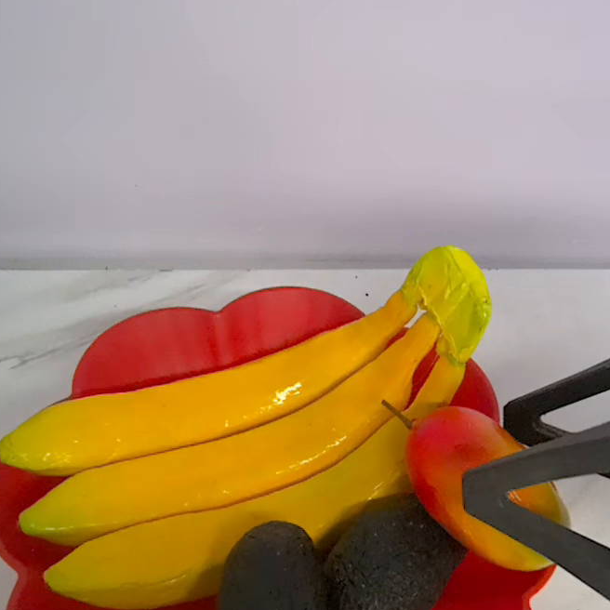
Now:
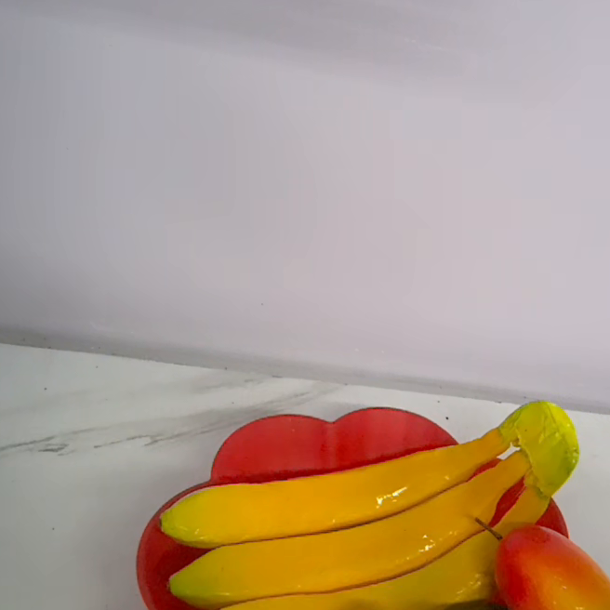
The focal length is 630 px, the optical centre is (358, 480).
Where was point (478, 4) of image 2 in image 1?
out of view
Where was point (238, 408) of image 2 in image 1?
[121, 312]
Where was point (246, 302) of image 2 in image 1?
[116, 186]
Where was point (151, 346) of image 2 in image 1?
[19, 254]
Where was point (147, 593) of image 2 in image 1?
out of view
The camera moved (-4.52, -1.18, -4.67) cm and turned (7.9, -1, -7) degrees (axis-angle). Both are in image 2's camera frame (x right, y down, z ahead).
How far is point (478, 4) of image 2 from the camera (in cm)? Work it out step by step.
Same point in image 1: out of view, so can't triangulate
Depth by eye ≈ 35.6 cm
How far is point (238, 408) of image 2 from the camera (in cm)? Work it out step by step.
Same point in image 1: (121, 312)
Lens distortion: small, but non-square pixels can throw off triangulation
Depth by eye ≈ 45.7 cm
